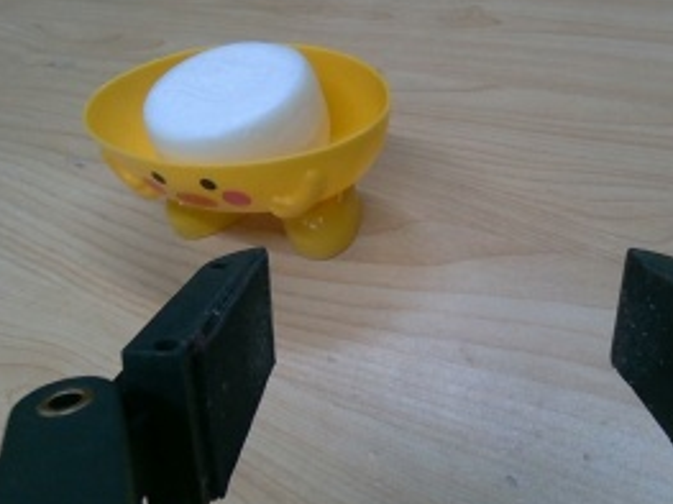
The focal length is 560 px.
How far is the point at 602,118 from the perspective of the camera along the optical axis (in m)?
0.24

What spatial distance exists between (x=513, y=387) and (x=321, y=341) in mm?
69

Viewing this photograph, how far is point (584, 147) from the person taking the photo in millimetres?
232

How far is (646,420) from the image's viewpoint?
0.502 ft

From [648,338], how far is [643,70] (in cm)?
22.2

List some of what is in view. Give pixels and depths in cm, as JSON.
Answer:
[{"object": "yellow bowl", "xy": [234, 182], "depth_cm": 18.9}, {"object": "pale wood-grain table", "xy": [571, 113], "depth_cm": 24.9}, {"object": "white block", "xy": [236, 101], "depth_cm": 19.7}]

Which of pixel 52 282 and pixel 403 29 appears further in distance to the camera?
pixel 403 29

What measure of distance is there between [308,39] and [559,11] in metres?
0.15

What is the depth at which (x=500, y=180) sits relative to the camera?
0.23m

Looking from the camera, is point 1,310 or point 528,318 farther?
point 1,310

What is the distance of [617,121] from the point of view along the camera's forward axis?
0.783ft

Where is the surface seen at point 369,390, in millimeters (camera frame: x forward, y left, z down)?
(183, -11, 46)

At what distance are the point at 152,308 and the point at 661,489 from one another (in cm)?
18.9

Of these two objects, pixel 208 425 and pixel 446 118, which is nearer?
pixel 208 425

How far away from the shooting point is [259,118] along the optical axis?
0.19 m

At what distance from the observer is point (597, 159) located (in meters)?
0.23

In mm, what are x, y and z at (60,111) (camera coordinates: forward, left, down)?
(356, 165, -84)

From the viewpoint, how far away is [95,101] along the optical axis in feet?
0.78
